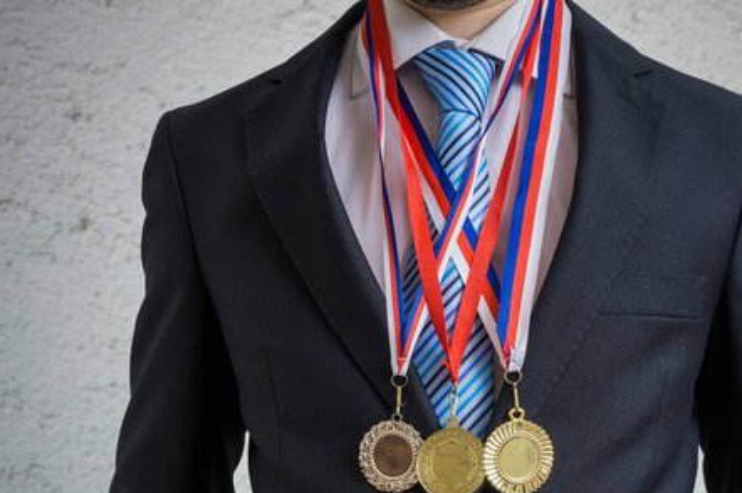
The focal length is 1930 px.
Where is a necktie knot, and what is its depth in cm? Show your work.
Location: (457, 77)
Edge pixels: (420, 52), (485, 101)
Apparent span = sqrt((485 - 420)**2 + (101 - 52)**2) = 81 px
Physical span ~ 6.4 cm
Distance = focal length * physical span / apparent span = 1930 * 6.4 / 81 = 152.5 cm
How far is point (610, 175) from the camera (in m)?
1.491
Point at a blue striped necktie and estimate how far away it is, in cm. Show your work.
Location: (455, 153)
Edge pixels: (455, 49), (465, 428)
Apparent span = sqrt((465 - 455)**2 + (428 - 49)**2) = 379 px
Physical span ~ 29.6 cm
Distance = focal length * physical span / apparent span = 1930 * 29.6 / 379 = 150.7 cm
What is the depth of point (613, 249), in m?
1.478
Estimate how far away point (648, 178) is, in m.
1.509
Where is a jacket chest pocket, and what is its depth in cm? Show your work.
Location: (657, 295)
Edge pixels: (603, 297), (705, 294)
Apparent span = sqrt((705 - 603)**2 + (297 - 294)**2) = 102 px
Physical span ~ 7.9 cm
Distance = focal length * physical span / apparent span = 1930 * 7.9 / 102 = 149.5 cm
